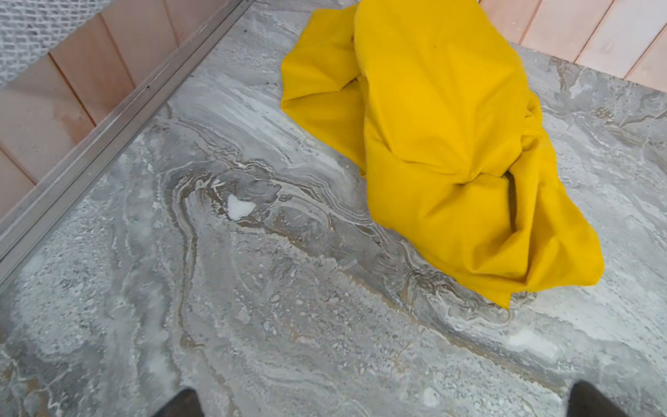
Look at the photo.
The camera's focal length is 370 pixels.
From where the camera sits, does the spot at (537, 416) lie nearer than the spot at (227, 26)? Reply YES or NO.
YES.
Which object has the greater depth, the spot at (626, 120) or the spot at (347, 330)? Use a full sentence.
Of the spot at (626, 120) and the spot at (347, 330), the one farther from the camera is the spot at (626, 120).
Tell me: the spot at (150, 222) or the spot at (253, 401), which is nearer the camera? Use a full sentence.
Comparing the spot at (150, 222) and the spot at (253, 401), the smaller distance from the camera belongs to the spot at (253, 401).
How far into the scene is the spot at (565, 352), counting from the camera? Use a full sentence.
The spot at (565, 352) is at a depth of 9.3 inches.
